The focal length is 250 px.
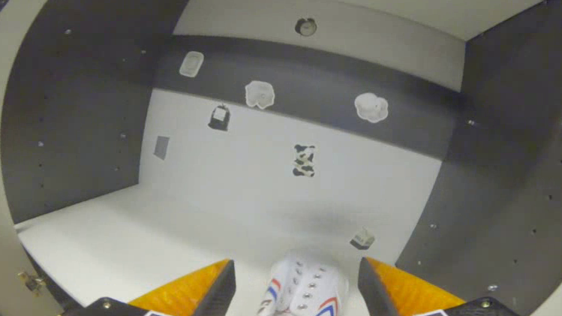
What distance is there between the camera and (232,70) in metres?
0.360

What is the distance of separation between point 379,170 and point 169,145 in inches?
13.98

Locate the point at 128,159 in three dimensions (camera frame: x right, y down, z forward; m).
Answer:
(-0.288, 0.001, 0.390)

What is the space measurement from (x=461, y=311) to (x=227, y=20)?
475 mm

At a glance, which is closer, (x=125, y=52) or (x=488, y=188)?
(x=488, y=188)

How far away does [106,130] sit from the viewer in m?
0.315

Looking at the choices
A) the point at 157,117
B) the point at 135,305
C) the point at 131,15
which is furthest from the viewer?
the point at 157,117

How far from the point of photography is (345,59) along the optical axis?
32.2 cm

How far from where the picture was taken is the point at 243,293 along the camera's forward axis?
233 mm

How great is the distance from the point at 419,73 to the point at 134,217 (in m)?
0.505

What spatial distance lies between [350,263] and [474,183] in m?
0.240

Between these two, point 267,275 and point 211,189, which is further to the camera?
point 211,189

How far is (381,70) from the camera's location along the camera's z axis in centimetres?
31.1

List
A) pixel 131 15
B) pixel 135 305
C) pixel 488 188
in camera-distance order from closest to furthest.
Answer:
pixel 135 305
pixel 488 188
pixel 131 15

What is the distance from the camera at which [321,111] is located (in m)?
0.340

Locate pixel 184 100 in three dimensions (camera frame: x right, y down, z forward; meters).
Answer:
(-0.168, -0.112, 0.383)

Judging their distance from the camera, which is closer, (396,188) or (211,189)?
(396,188)

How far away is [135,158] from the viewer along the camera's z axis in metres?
0.408

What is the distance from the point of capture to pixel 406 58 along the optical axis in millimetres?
299

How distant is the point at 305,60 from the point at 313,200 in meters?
0.241

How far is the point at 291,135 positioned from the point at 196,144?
0.164 metres

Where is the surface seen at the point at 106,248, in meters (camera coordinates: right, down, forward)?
(-0.223, 0.125, 0.223)

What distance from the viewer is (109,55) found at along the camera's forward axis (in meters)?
0.261
